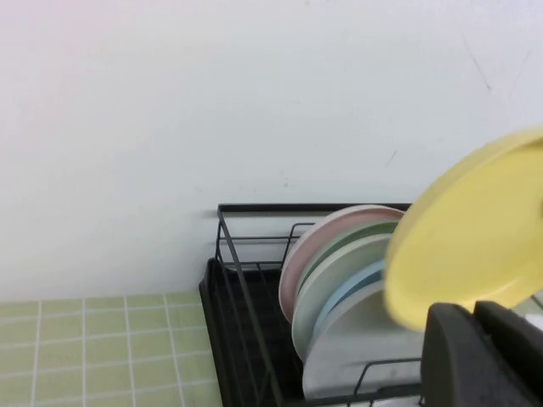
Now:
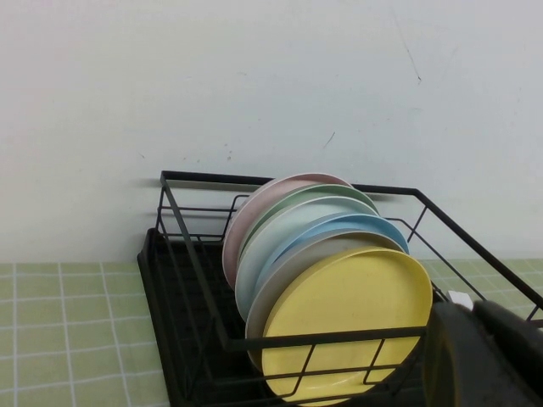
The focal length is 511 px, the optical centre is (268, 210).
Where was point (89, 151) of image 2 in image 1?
[148, 188]
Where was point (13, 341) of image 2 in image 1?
[82, 381]
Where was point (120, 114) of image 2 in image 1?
[175, 151]
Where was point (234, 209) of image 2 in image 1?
[293, 236]
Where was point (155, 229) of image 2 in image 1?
[215, 259]
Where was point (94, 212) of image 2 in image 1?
[156, 245]
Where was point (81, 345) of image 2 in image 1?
[145, 384]
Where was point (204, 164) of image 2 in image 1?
[261, 193]
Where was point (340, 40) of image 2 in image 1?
[398, 58]
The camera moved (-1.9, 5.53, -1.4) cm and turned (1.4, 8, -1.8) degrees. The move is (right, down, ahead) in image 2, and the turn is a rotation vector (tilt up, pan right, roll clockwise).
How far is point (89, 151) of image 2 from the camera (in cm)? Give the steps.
In image 1: (148, 188)
Lens distortion: small
Corrected for the turn = (148, 188) rotated by (-1.4, -8, 1.8) degrees = (70, 195)
Disparity in y = 195 - 151 = 44 px
Pixels from centre = 195 - 210 = -15 px
Depth = (focal length × move down - pixels from centre × move ahead) / disparity = (511 × 5.53 - (-15) × (-1.4)) / 44 = (2825.83 - 21) / 44 = 2804.83 / 44 = 63.7 cm
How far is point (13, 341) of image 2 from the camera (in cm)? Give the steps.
In image 1: (82, 381)
Lens distortion: small
Corrected for the turn = (82, 381) rotated by (-1.4, -8, 1.8) degrees = (-12, 399)
Disparity in y = 399 - 341 = 58 px
Pixels from centre = 399 - 210 = 189 px
Depth = (focal length × move down - pixels from centre × move ahead) / disparity = (511 × 5.53 - 189 × (-1.4)) / 58 = (2825.83 - (-264.6)) / 58 = 3090.43 / 58 = 53.3 cm
